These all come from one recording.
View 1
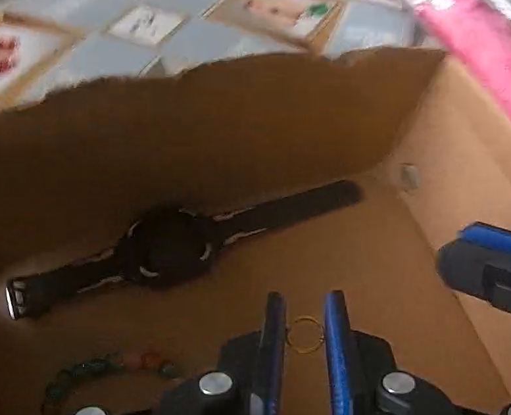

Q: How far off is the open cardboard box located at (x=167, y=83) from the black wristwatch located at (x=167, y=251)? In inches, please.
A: About 3.6 in.
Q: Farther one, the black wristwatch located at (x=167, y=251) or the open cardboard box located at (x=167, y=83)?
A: The black wristwatch.
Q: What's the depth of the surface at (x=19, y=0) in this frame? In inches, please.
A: About 13.8 in.
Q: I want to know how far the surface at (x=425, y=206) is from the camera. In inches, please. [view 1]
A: About 10.0 in.
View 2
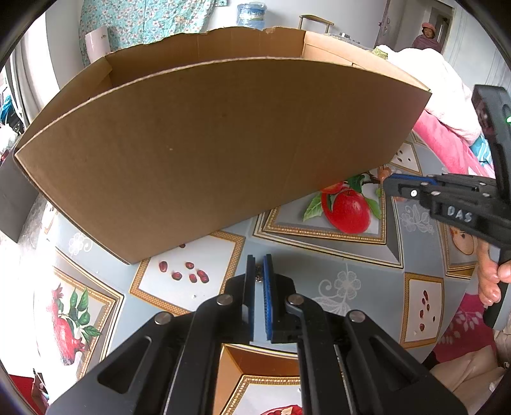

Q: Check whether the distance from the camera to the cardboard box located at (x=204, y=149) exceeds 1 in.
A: Yes.
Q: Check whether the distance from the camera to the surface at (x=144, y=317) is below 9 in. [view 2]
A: Yes.
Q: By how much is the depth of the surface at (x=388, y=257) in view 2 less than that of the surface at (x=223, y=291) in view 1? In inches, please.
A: 3.4 in.
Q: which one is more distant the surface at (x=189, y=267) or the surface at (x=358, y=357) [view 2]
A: The surface at (x=189, y=267).
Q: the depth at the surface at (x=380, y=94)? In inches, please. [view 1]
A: About 8.3 in.
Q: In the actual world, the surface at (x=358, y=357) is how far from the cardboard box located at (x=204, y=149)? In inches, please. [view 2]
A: About 3.7 in.
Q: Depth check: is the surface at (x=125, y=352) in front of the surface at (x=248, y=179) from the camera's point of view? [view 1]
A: Yes.
